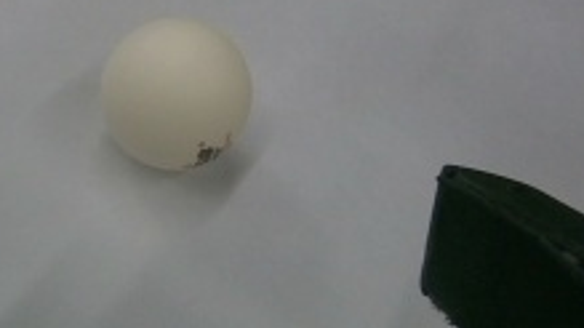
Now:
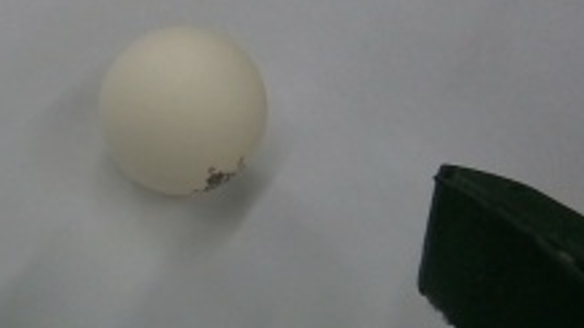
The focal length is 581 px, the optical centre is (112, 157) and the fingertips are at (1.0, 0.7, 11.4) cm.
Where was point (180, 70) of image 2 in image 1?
[173, 59]
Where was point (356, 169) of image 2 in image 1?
[335, 151]
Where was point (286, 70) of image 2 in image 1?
[271, 63]
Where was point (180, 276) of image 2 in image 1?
[175, 255]
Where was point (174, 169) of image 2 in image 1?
[169, 146]
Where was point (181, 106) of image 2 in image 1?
[175, 88]
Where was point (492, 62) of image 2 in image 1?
[462, 58]
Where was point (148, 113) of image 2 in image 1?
[144, 95]
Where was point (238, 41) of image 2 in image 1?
[227, 37]
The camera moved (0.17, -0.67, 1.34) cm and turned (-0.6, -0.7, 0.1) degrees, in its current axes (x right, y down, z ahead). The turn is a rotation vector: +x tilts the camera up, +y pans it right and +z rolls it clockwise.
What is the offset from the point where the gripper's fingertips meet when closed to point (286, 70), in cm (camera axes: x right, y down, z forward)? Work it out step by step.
In image 1: (271, 63)
Lens distortion: small
Corrected for the turn = (271, 63) rotated by (0.6, 0.7, -0.1) degrees = (279, 56)
Shift in y = 56 - 70 = -14 px
Pixels from centre = 56 - 157 = -101 px
Depth = (focal length * move down - pixels from centre * move ahead) / shift = (581 * (-0.67) - (-101) * 1.34) / (-14) = (-389.27 - (-135.34)) / (-14) = -253.93 / (-14) = 18.1 cm
Right of the camera = (x - centre x) * depth / focal length = (286 - 112) * 18.1 / 581 = 5.4 cm
Down from the camera = (y - centre y) * depth / focal length = (70 - 157) * 18.1 / 581 = -2.7 cm
Offset = (right, down, depth) - fingertips = (5.4, -2.7, 18.1) - (1.0, 0.7, 11.4) = (4.4, -3.4, 6.7) cm
Between the fingers? no
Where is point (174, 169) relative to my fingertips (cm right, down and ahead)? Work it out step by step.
In image 1: (169, 146)
Lens distortion: small
Corrected for the turn = (169, 146) rotated by (0.6, 0.7, -0.1) degrees = (176, 140)
Shift in y = 140 - 169 = -29 px
Pixels from centre = 140 - 157 = -17 px
Depth = (focal length * move down - pixels from centre * move ahead) / shift = (581 * (-0.67) - (-17) * 1.34) / (-29) = (-389.27 - (-22.78)) / (-29) = -366.49 / (-29) = 12.6 cm
Right of the camera = (x - centre x) * depth / focal length = (174 - 112) * 12.6 / 581 = 1.3 cm
Down from the camera = (y - centre y) * depth / focal length = (169 - 157) * 12.6 / 581 = 0.3 cm
Offset = (right, down, depth) - fingertips = (1.3, 0.3, 12.6) - (1.0, 0.7, 11.4) = (0.3, -0.4, 1.2) cm
Between the fingers? maybe
